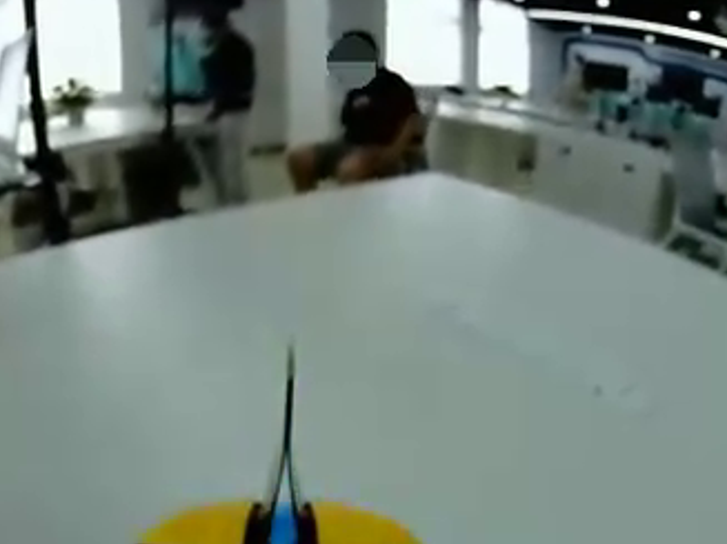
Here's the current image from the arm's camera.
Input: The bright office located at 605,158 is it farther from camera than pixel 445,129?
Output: No.
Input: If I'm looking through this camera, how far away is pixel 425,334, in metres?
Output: The range from the camera to pixel 425,334 is 0.491 m.
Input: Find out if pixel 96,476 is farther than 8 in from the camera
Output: Yes.
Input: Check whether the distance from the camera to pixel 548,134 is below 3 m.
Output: Yes.
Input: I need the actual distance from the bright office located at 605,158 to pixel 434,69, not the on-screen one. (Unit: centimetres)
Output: distance from the bright office located at 605,158 to pixel 434,69 is roughly 351.8 cm
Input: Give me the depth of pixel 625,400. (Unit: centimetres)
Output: In camera coordinates, pixel 625,400 has a depth of 40.0 cm.
